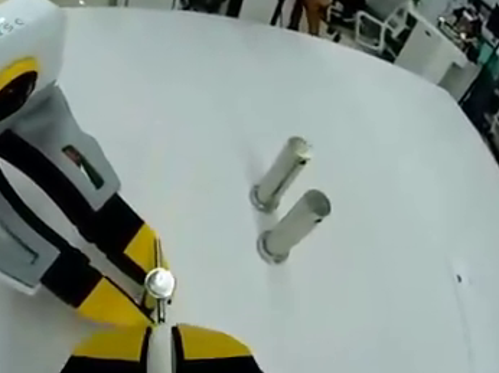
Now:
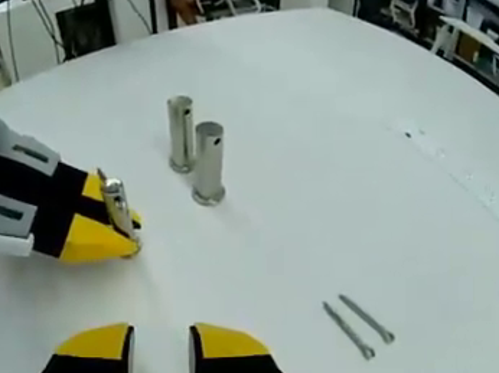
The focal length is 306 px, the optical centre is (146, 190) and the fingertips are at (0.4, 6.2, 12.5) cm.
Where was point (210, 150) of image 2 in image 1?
[305, 222]
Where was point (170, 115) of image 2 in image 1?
[283, 155]
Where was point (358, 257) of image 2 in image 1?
out of view
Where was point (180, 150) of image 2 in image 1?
[272, 187]
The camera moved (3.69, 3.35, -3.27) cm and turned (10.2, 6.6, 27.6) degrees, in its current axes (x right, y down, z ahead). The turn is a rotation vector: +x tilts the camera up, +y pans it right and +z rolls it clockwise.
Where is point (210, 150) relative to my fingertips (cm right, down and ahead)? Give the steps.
Same point in image 1: (305, 222)
Lens distortion: too large to triangulate
Estimated depth ≈ 20.0 cm
Right of the camera = (x − centre x) × depth / focal length = (210 − 146) × 20.0 / 306 = 4.2 cm
Down from the camera = (y − centre y) × depth / focal length = (150 − 190) × 20.0 / 306 = -2.6 cm
From the fingertips = (right, down, depth) − fingertips = (4.2, -2.6, 20.0) − (0.4, 6.2, 12.5) = (3.8, -8.8, 7.5) cm
Between the fingers? no
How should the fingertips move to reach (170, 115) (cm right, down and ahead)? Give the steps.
Same point in image 1: (283, 155)
Lens distortion: too large to triangulate
Estimated depth ≈ 23.4 cm
Right of the camera = (x − centre x) × depth / focal length = (170 − 146) × 23.4 / 306 = 1.8 cm
Down from the camera = (y − centre y) × depth / focal length = (115 − 190) × 23.4 / 306 = -5.7 cm
From the fingertips = (right, down, depth) − fingertips = (1.8, -5.7, 23.4) − (0.4, 6.2, 12.5) = (1.4, -11.9, 10.9) cm
Between the fingers? no
